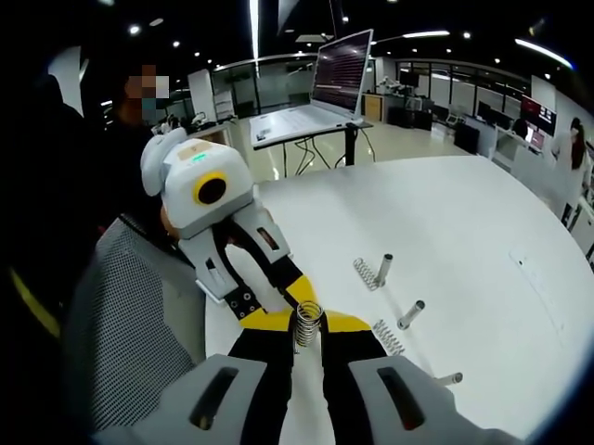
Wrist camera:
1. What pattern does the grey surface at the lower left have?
A fine mesh of small dots
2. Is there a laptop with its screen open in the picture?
Yes, an open laptop is on a stand beyond the white table.
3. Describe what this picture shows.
Two grippers work over a white table with metal springs and small cylindrical pins on it, in an office with a laptop and desks in the background.
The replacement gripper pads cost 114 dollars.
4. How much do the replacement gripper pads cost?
The replacement gripper pads cost 114 dollars.
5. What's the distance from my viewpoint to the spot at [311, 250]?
31.7 centimeters
